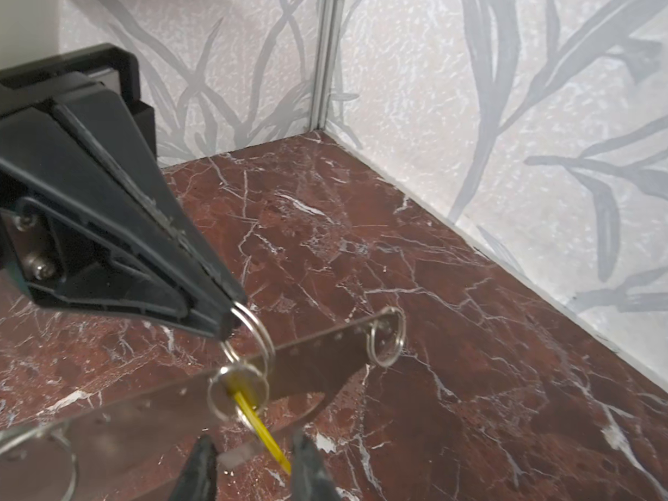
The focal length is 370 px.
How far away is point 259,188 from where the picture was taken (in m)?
0.662

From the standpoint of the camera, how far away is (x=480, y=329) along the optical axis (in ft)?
1.699

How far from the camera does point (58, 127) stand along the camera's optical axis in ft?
0.289

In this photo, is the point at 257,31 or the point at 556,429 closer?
the point at 556,429

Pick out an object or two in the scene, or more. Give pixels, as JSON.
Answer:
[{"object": "keyring", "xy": [249, 333]}]

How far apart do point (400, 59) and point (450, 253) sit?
336 millimetres

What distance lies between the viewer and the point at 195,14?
24.10 inches

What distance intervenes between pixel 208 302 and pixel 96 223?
0.117 feet

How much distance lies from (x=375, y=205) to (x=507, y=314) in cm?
25.1

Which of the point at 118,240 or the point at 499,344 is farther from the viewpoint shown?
the point at 499,344

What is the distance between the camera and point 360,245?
0.596 meters

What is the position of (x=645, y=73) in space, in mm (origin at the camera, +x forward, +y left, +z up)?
(473, -317, 177)

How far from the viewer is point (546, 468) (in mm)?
412

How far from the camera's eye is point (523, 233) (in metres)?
0.621

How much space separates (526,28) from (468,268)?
0.997 feet

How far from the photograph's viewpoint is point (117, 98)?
104 mm

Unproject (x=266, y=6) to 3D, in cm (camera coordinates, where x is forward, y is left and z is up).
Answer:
(68.5, 13.3, 43.9)

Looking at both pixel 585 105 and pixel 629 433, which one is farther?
pixel 585 105
